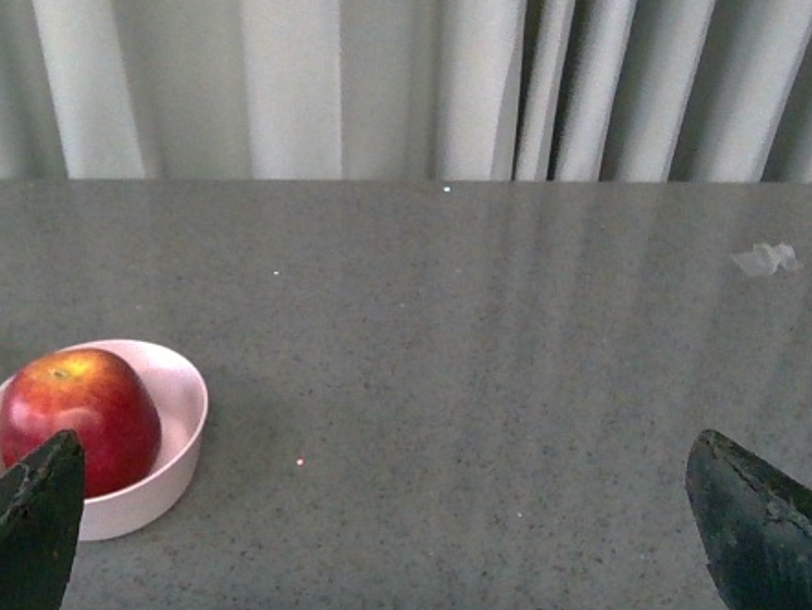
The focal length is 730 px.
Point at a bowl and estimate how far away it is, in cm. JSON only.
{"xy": [118, 513], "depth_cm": 35.1}
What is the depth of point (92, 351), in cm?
38.6
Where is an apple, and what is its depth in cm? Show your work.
Pixel: (87, 390)
Endpoints: (5, 388), (158, 447)
Apparent size = √((158 − 5)² + (447 − 388)²) = 164 px
Actual size ≈ 8.2 cm
Depth = focal length × actual size / apparent size = 730 × 8.2 / 164 = 36.5 cm
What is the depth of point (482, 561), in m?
0.356
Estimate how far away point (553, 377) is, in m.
0.471
